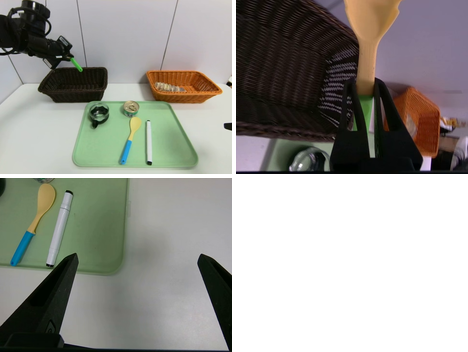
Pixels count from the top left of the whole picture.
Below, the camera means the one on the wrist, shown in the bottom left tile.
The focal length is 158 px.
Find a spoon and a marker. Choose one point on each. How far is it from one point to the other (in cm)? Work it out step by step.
Spoon: at (33, 223), depth ≈ 32.3 cm
Marker: at (60, 228), depth ≈ 30.7 cm
Offset in the image plane ≈ 6.3 cm
Depth offset = 32.3 - 30.7 = 1.6 cm
Straight-line distance = √(offset in the image plane² + depth offset²) = √(6.3² + 1.6²) = 6.5 cm
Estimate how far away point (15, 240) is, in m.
0.34
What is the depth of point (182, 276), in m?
0.28
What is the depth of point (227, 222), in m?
0.27
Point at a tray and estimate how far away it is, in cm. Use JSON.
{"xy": [103, 242], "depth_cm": 30.2}
